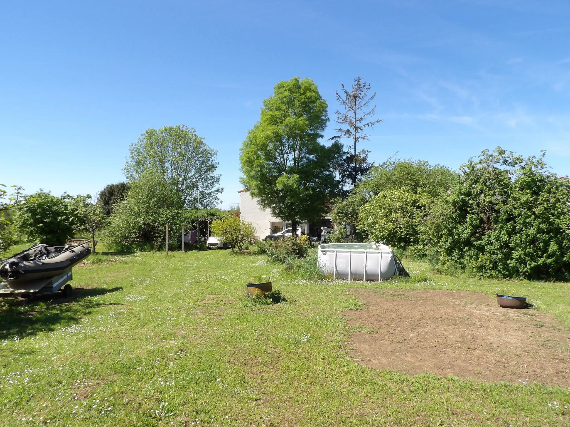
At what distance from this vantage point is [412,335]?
20.3ft

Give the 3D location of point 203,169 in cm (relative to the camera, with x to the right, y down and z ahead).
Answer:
(-1008, -543, 4072)

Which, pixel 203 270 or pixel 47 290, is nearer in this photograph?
pixel 47 290

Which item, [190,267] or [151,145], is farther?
[151,145]

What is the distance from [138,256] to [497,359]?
19.4 meters

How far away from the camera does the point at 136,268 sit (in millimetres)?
14977

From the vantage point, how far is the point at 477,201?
12344 mm

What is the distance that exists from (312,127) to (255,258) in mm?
11161

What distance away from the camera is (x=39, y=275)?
870 cm

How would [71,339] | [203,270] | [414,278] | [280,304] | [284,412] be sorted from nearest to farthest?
[284,412] → [71,339] → [280,304] → [414,278] → [203,270]

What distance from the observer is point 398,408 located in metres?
3.87

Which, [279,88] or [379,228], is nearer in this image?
[379,228]

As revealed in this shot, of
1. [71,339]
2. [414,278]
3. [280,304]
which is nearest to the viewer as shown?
[71,339]

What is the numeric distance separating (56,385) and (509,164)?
1430 cm

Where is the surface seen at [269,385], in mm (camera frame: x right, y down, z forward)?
(-205, 2286, 4402)

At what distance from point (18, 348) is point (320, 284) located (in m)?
7.89

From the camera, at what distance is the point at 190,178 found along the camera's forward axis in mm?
40125

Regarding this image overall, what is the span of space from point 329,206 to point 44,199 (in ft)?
62.2

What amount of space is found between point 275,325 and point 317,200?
1891cm

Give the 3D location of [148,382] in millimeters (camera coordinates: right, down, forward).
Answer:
(-1826, 2261, 4418)

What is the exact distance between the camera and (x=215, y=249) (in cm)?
2533

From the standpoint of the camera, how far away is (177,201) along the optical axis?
28344 mm

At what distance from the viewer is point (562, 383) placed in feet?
14.4
